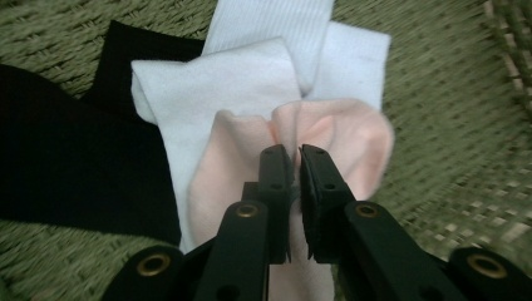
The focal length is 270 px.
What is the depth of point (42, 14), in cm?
15.2
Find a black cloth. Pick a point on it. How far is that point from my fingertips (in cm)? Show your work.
Where the fingertips would meet: at (289, 168), depth ≈ 11.4 cm
Black cloth: at (64, 156), depth ≈ 14.3 cm
Ahead = object depth - fingertip depth = 14.3 - 11.4 = 2.9 cm
Right of the fingertips ≈ -11.6 cm
Down from the fingertips ≈ -0.5 cm
Straight-line distance = √(ahead² + right² + down²) = √(2.9² + (-11.6)² + (-0.5)²) = 12.0 cm
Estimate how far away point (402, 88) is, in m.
0.201
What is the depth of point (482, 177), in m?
0.202
